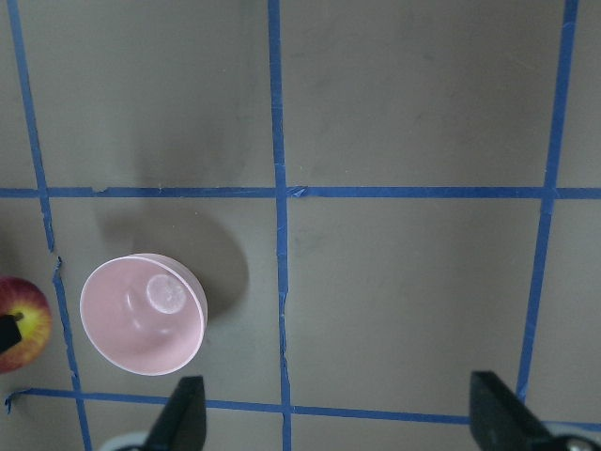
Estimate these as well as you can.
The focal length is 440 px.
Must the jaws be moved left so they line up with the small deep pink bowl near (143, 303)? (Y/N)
Y
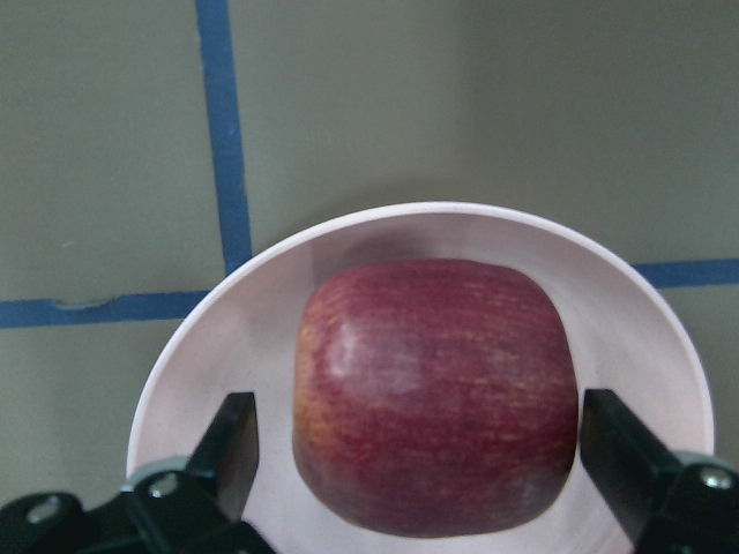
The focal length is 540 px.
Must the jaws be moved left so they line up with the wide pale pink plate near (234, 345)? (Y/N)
Y
